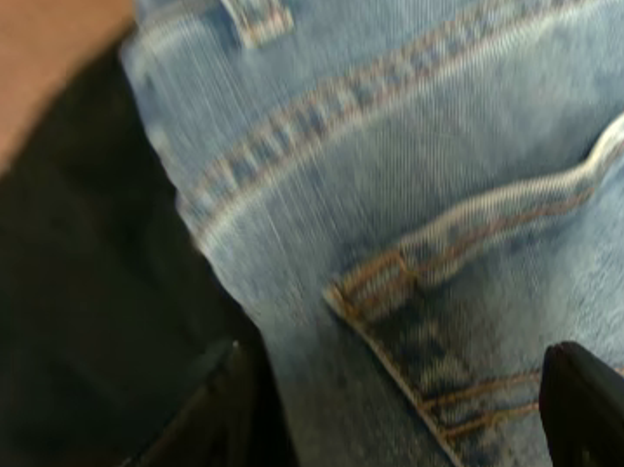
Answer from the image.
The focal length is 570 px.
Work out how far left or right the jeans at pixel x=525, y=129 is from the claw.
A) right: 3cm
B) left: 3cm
A)
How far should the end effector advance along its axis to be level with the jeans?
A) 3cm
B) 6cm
B)
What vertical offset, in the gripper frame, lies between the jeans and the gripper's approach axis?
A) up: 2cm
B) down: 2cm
A)
